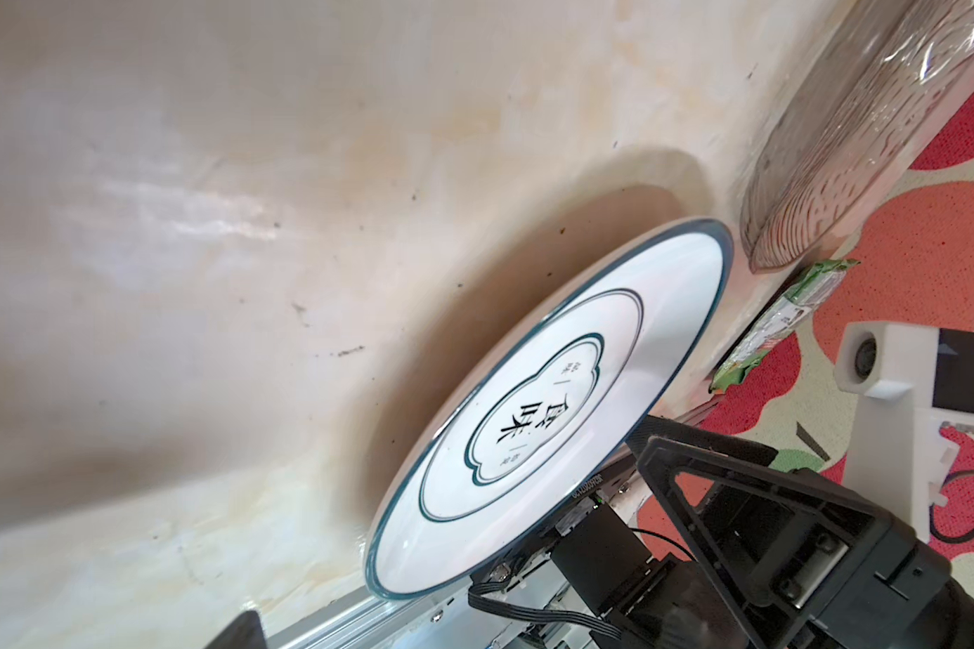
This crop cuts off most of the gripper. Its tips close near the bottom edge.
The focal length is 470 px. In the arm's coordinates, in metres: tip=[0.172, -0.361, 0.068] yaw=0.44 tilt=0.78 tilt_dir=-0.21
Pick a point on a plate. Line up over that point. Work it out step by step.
Plate: at (557, 393)
Going straight down, the gripper lands at: (325, 429)
Gap right in the picture ~ 0.087 m
Gap up in the picture ~ -0.052 m (measured parallel to the ground, though from here the point appears above the landing spot)
Picture right, in the arm's axes = (cos(yaw), sin(yaw)) = (cos(0.44), sin(0.44)) = (0.905, 0.426)
Picture up, in the arm's axes = (-sin(yaw), cos(yaw)) = (-0.426, 0.905)
Move = gap right * picture right + gap up * picture up = 0.087 * (0.905, 0.426) + (-0.052) * (-0.426, 0.905) = (0.101, -0.010) m
Goal = tip + move = (0.172, -0.361) + (0.101, -0.010) = (0.273, -0.371) m
Distance to move = sqrt(0.101**2 + (-0.010)**2) = 0.101 m
Lined up before the move (within 0.02 m)? 0.101 >= 0.02, so no
